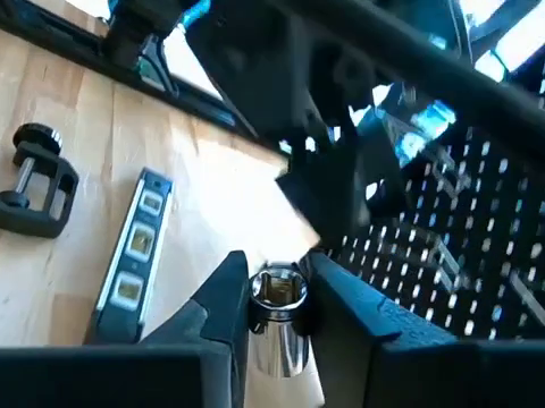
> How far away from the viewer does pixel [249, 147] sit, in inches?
26.3 in.
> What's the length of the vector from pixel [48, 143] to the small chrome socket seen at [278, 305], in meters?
0.323 m.
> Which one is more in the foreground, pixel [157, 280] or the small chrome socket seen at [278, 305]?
The small chrome socket seen at [278, 305].
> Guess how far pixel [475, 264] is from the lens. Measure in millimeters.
329 mm.
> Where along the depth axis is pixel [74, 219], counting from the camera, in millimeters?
325 mm.
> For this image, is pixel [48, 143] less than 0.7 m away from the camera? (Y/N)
Y.
